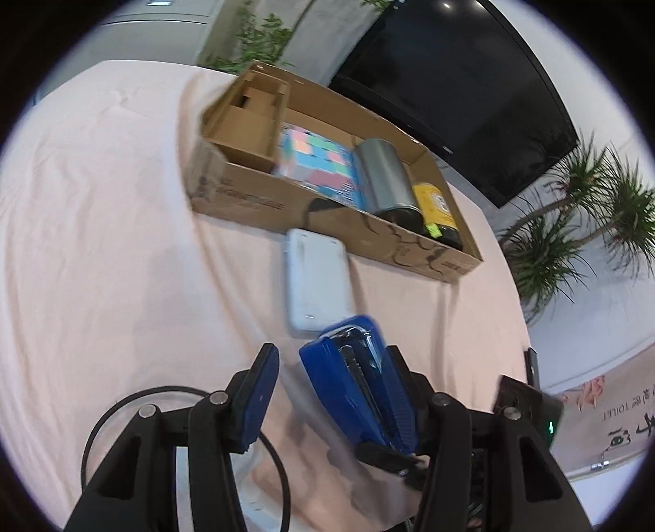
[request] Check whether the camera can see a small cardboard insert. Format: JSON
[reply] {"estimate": true}
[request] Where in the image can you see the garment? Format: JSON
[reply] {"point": null}
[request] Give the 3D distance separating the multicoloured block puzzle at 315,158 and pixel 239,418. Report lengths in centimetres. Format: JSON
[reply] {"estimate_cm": 20.9}
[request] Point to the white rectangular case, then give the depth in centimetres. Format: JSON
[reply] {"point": [317, 286], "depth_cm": 24.1}
